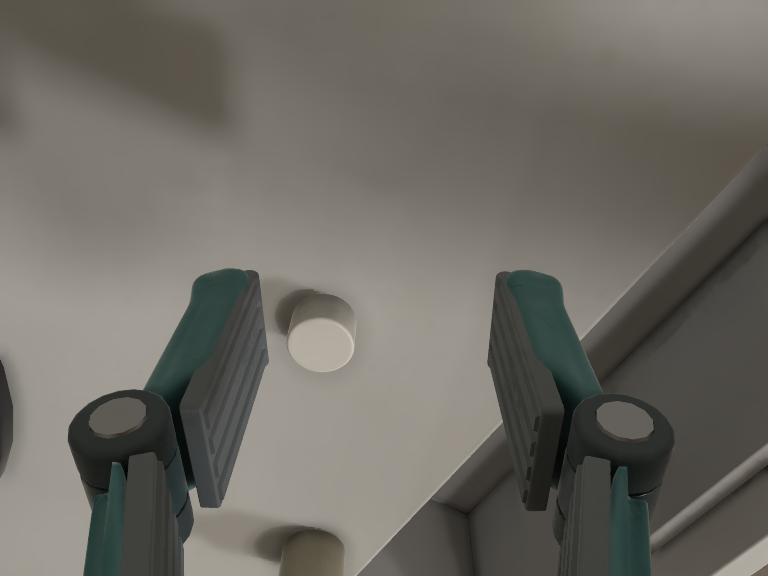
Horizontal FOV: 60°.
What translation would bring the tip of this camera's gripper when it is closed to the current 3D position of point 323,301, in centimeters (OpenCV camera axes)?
(-1.8, -0.9, 8.3)

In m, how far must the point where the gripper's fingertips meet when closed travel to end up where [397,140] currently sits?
0.082

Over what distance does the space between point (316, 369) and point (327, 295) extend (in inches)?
0.99

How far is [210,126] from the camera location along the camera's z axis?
0.193 m

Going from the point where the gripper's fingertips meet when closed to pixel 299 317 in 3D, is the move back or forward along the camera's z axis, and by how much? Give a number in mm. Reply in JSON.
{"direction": "forward", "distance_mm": 78}

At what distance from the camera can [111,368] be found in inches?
9.47

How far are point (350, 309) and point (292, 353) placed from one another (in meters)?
0.024

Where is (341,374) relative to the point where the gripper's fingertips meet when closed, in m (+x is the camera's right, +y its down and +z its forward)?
(-0.014, 0.019, 0.105)

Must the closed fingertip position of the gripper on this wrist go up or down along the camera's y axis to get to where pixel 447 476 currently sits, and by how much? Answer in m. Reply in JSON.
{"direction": "down", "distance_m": 0.064}

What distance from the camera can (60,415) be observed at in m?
0.253

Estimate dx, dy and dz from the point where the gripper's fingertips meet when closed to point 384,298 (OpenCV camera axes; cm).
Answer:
(0.2, -1.0, 8.8)

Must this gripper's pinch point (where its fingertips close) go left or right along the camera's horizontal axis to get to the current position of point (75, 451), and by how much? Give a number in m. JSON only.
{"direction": "left", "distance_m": 0.043}

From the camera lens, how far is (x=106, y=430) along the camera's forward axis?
0.097 metres

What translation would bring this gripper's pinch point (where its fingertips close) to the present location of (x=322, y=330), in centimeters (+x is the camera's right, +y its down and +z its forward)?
(-1.8, 0.1, 7.7)

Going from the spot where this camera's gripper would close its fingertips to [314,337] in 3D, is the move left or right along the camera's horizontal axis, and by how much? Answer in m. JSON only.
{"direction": "left", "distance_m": 0.021}

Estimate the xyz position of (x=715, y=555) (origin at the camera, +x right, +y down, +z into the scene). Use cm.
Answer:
(17.2, 13.9, 34.2)

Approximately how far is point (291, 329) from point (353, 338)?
2.0 cm

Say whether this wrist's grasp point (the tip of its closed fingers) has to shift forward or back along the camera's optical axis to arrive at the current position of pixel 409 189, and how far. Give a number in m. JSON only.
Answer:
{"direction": "forward", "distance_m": 0.067}

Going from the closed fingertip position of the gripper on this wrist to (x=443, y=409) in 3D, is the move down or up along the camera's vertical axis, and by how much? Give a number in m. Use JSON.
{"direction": "down", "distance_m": 0.033}

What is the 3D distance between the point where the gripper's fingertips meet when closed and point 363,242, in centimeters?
8.2
